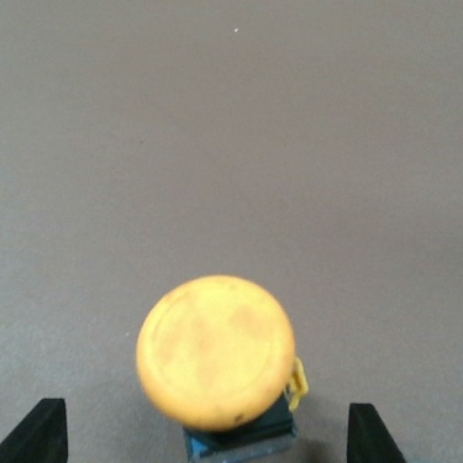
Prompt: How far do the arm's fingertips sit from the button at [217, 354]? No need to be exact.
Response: Roughly 68 mm.

